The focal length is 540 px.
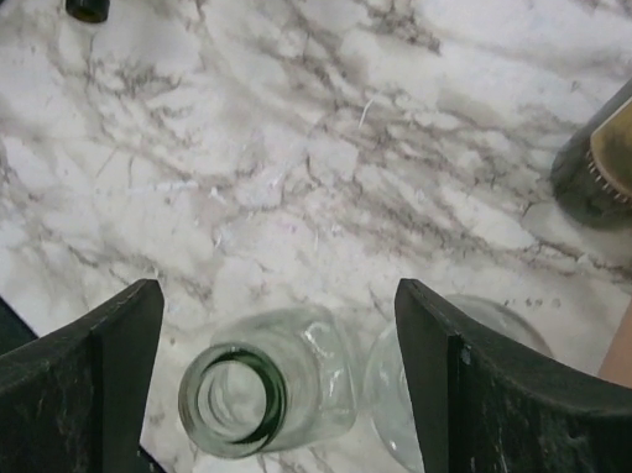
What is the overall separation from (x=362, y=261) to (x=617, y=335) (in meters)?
0.179

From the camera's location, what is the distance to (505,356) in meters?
0.092

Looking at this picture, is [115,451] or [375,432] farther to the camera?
[375,432]

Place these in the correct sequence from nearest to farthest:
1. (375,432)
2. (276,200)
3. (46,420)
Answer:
1. (46,420)
2. (375,432)
3. (276,200)

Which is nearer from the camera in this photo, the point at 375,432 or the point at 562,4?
the point at 375,432

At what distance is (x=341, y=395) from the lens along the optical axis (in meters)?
0.382

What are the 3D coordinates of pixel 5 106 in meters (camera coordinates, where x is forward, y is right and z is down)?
(0.457, -0.272, -0.114)

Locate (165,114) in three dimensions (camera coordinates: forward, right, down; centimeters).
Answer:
(44.0, -12.6, -10.2)

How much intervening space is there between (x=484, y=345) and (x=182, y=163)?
0.370 metres

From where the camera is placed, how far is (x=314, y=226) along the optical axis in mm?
410

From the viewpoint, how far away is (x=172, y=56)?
1.473 ft

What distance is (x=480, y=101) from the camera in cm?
41.5

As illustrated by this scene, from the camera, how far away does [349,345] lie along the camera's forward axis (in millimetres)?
391

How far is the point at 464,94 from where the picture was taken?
0.417 metres

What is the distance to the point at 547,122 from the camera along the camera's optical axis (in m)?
0.407

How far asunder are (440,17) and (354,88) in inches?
3.61

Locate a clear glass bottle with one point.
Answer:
(260,385)

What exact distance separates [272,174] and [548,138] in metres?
0.211
